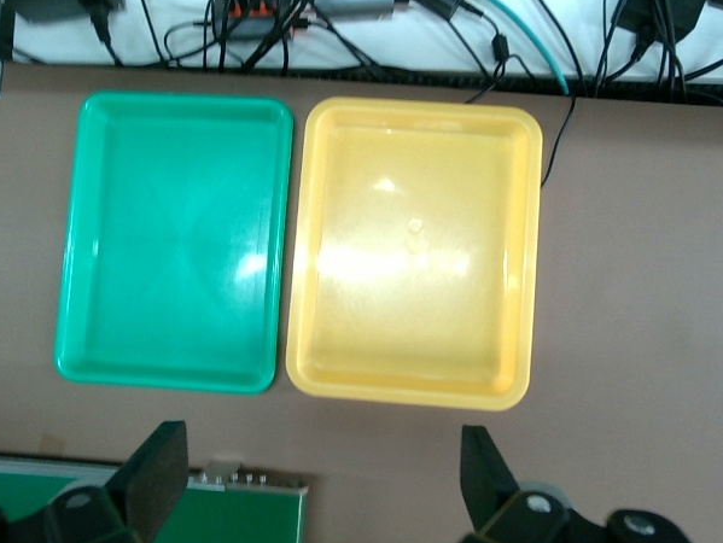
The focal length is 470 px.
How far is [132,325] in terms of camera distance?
54.5cm

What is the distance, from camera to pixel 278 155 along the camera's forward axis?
1.755ft

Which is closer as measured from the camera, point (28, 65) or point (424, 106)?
point (424, 106)

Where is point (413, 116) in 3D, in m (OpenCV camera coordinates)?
(0.059, -0.178, 0.533)

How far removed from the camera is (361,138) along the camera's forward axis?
21.59 inches

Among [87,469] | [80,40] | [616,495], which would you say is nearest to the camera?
[87,469]

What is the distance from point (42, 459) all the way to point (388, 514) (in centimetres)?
40.4

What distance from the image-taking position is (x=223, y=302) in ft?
1.783

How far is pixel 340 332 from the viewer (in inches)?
21.14

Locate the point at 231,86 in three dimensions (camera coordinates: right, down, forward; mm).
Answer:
(-158, -224, 559)

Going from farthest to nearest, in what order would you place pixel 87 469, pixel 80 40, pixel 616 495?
pixel 80 40 → pixel 616 495 → pixel 87 469

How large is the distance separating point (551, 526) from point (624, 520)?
0.016m

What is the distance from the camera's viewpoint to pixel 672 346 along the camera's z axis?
20.75 inches

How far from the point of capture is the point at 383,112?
53.2 centimetres

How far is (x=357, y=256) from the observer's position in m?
0.540

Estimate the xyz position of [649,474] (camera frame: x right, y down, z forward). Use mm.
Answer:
(321, 226, 519)

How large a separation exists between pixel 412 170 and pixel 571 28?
10.13 inches

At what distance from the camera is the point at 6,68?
1.863 ft

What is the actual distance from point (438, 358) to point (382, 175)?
221 mm

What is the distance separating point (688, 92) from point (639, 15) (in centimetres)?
10.9

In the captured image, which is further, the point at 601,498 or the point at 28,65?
the point at 28,65

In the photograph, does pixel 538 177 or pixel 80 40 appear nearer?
pixel 538 177

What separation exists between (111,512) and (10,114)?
64.3 cm
